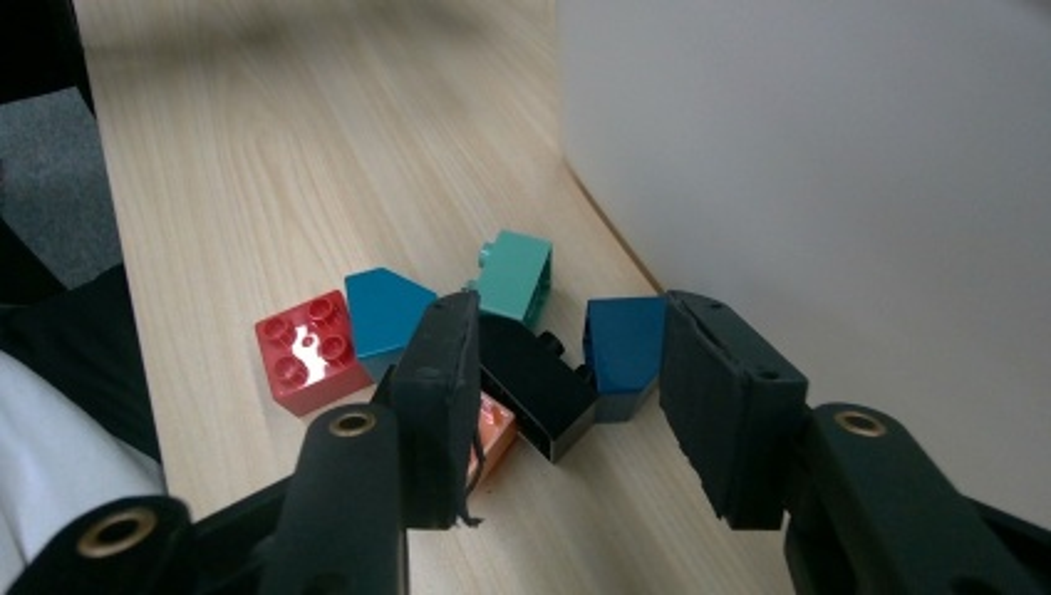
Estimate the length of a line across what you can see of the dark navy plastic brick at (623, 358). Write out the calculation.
Actual size ≈ 3.9 cm
Endpoints: (623, 298), (623, 420)
Apparent size = 420 - 298 = 122 px
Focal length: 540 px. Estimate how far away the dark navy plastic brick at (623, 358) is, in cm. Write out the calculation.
Depth = focal length · actual size / apparent size = 540 · 3.9 / 122 = 17.3 cm
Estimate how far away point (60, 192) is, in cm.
107.7
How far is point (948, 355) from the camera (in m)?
0.10
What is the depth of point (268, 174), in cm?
24.6
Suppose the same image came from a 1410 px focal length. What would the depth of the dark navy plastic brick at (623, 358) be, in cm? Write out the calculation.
Depth = focal length · actual size / apparent size = 1410 · 3.9 / 122 = 45.1 cm
